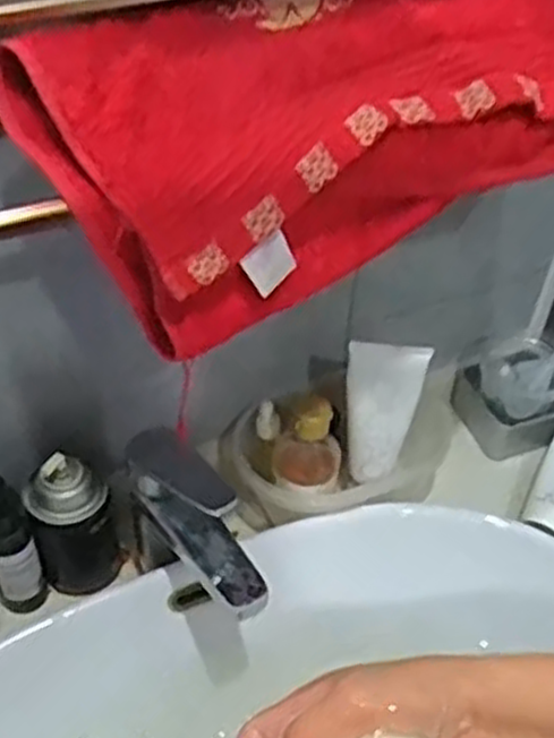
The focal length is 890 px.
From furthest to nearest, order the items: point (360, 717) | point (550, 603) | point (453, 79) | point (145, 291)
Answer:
1. point (550, 603)
2. point (453, 79)
3. point (145, 291)
4. point (360, 717)

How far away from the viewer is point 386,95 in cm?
49.6

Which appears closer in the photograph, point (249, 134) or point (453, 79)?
point (249, 134)

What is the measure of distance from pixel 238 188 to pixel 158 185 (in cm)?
4.2

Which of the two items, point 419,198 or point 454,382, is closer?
point 419,198

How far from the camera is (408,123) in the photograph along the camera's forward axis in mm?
487

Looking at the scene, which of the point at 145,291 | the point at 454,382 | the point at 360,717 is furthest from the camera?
the point at 454,382

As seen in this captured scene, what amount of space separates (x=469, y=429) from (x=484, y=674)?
19.12 inches

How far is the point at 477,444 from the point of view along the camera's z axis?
85.0 centimetres

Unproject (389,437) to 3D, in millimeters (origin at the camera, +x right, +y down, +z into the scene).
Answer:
(89, 55, 706)

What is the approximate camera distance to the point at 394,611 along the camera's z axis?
2.297ft

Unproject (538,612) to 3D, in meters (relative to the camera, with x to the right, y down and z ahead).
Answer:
(0.202, 0.188, 0.669)

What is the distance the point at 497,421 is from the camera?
83.5 cm

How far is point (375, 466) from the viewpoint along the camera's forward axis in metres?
0.727

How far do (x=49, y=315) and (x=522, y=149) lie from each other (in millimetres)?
324

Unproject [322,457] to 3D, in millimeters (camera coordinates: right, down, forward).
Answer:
(36, 71, 701)

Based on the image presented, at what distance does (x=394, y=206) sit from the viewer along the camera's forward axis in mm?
510

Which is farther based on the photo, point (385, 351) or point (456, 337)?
point (456, 337)

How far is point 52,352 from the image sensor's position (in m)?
0.646

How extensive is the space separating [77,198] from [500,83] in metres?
0.236

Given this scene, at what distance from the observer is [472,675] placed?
0.384 metres

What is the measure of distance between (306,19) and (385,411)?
0.291 meters

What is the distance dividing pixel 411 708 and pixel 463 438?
1.631ft
